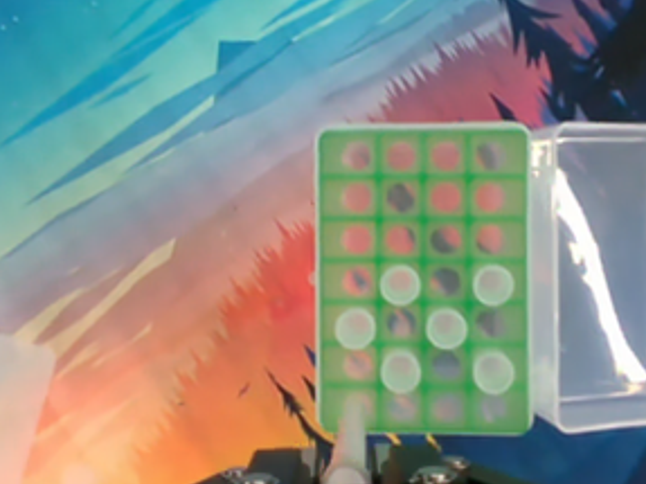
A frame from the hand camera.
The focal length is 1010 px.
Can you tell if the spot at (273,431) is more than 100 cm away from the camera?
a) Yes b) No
b
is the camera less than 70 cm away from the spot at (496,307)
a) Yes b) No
a
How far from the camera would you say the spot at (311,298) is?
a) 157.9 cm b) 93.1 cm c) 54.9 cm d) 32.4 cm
c
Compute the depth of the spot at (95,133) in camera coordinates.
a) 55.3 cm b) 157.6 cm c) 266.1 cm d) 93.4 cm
a
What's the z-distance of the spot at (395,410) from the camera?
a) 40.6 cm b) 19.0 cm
a
